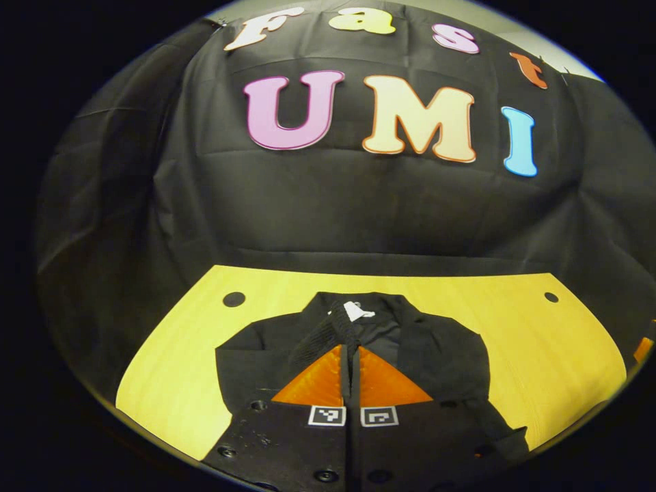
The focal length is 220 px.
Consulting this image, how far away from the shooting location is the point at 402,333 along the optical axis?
0.308 metres

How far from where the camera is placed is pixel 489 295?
0.385m

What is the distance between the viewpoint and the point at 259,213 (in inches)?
25.78

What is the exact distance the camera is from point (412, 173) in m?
0.536

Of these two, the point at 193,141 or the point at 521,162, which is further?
the point at 193,141

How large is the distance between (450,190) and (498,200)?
0.185 metres

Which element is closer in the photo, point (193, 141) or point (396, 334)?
point (396, 334)

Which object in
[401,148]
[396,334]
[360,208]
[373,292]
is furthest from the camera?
[360,208]

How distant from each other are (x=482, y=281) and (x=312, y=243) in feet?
1.668

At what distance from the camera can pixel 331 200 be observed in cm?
60.5

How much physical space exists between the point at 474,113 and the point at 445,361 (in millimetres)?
704

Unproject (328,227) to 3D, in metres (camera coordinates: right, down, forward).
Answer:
(0.000, -0.064, 0.646)

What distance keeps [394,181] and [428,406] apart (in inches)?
23.10

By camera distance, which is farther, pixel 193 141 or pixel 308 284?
pixel 193 141

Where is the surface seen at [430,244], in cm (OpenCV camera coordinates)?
(33.2, -0.7, 64.5)

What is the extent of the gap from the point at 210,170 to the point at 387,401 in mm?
783

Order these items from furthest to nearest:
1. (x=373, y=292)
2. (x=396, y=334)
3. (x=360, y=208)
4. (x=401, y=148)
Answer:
(x=360, y=208), (x=401, y=148), (x=373, y=292), (x=396, y=334)

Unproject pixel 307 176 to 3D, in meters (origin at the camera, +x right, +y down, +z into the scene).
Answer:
(-0.062, -0.220, 0.579)

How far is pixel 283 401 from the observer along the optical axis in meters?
0.070

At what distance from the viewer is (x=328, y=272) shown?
0.718m

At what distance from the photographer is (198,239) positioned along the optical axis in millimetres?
753

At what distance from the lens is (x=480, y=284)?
0.429 m

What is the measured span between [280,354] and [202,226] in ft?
2.158
